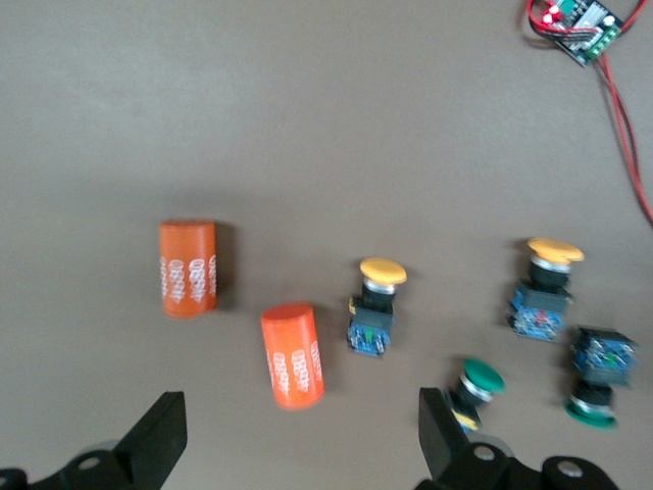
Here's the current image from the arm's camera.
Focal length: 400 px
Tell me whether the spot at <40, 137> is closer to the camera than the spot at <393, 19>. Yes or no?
no
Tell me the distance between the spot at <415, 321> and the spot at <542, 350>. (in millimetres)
~116 mm
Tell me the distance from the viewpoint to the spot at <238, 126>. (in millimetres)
~335 mm
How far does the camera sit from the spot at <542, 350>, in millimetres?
~354 mm
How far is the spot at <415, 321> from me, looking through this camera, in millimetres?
~360 mm
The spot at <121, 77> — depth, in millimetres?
~336 mm
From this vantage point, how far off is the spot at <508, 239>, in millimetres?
~333 mm
